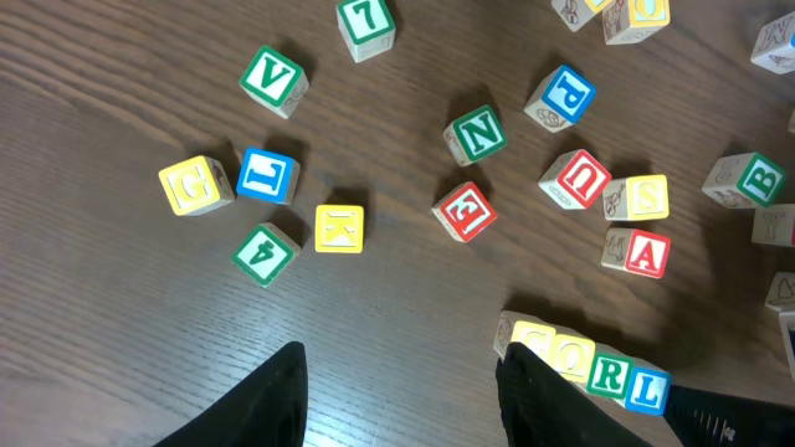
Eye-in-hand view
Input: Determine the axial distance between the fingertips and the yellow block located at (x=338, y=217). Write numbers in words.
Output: sixteen centimetres
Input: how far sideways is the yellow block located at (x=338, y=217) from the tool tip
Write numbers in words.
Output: four centimetres left
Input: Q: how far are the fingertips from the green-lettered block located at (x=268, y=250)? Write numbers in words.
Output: eighteen centimetres
